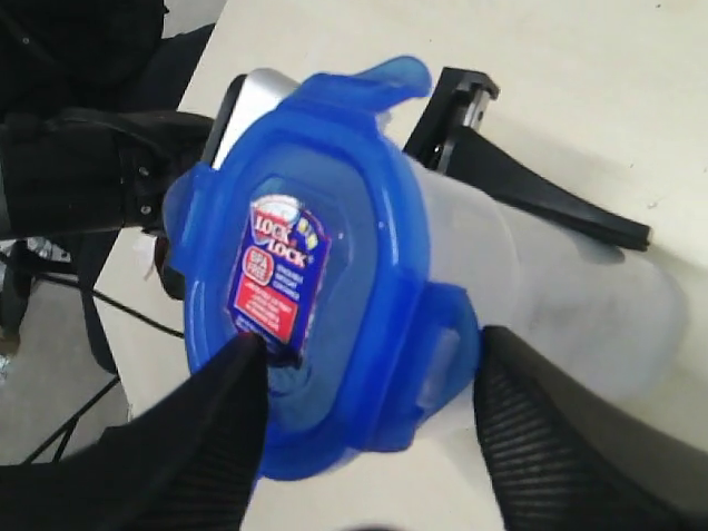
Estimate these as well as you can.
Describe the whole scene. A clear plastic container with a blue lid lies on its side on a pale surface, with dark gripper fingers around it in the foreground. Behind it is other black and silver equipment, partly hidden by the container. Dark cables and more black objects can be seen past the edge of the surface on the left.
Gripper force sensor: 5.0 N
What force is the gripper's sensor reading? The gripper's force sensor reads 5.0 N.
I'm trying to figure out if the spot at column 385, row 370 or the spot at column 632, row 442 is closer to the camera. Which? Reply in plain English. Of the two, the spot at column 385, row 370 and the spot at column 632, row 442, the one nearest the camera is the spot at column 632, row 442.
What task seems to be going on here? The gripper seems to be grasping or handling a lidded plastic container.
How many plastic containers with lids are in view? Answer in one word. One
Compare the depth of the red-and-white label seen at column 271, row 272 and the spot at column 626, row 84; which is closer to the camera? Reply in plain English. Of the red-and-white label seen at column 271, row 272 and the spot at column 626, row 84, the one in front from the camera's view is the red-and-white label seen at column 271, row 272.
